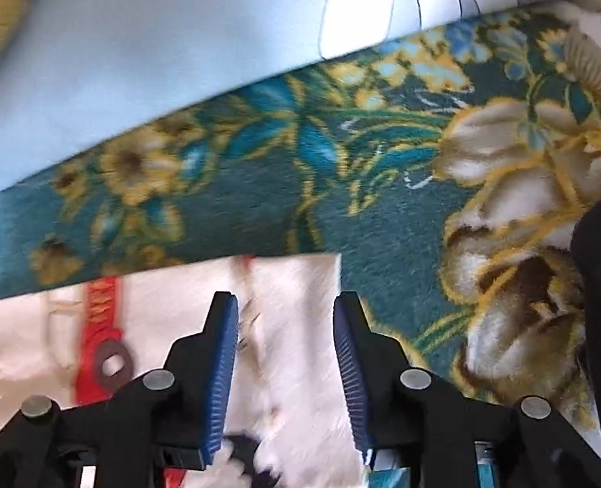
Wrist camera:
<question>How far does the camera sit from the surface at (392, 225)? Reply in plain English.</question>
<answer>Estimated at 175 mm.</answer>
<question>How far does the camera sit from the surface at (248, 284)? Reply in plain English.</question>
<answer>Estimated at 158 mm.</answer>
<question>How far does the camera sit from the surface at (33, 88)? Reply in plain English.</question>
<answer>Estimated at 166 mm.</answer>
<question>How far does the camera sit from the surface at (441, 47)? Reply in plain English.</question>
<answer>Estimated at 190 mm.</answer>
